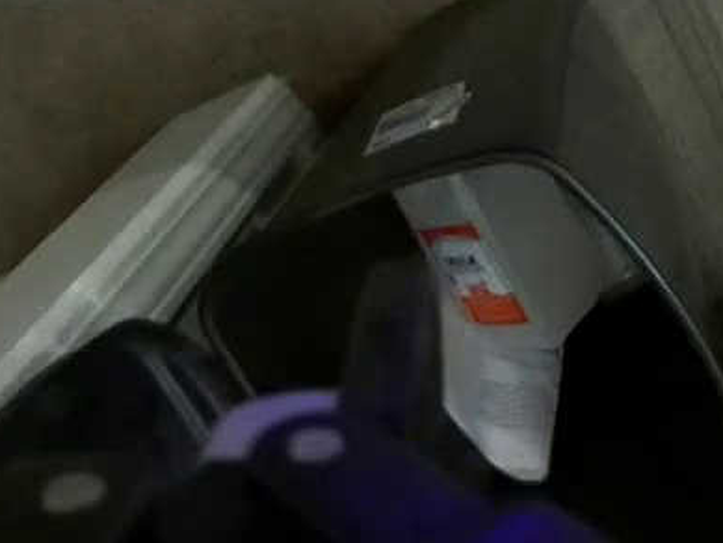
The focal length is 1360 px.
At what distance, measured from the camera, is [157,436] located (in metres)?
0.824

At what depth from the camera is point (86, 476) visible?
4.43 inches

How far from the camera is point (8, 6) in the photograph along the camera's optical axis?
139.2 centimetres

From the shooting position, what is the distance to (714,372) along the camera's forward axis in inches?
30.58

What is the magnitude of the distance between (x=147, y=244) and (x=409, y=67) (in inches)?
9.53

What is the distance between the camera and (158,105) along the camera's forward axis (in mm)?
1401

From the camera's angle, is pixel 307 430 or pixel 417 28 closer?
pixel 307 430

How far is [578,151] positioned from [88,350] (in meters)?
0.296

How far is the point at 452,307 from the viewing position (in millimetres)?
1156

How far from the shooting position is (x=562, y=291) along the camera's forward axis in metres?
1.125

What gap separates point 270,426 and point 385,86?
90.1 centimetres

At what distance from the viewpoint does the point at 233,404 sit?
867 millimetres

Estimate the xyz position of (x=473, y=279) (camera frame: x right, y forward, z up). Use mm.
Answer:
(92, 1115, -6)

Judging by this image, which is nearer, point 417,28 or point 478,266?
point 478,266

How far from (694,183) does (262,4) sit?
1.518 feet

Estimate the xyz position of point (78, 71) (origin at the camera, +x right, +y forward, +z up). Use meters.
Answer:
(-0.277, 1.404, 0.201)

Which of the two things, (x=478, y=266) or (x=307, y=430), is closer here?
(x=307, y=430)

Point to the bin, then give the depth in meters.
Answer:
(499, 56), 0.942 meters
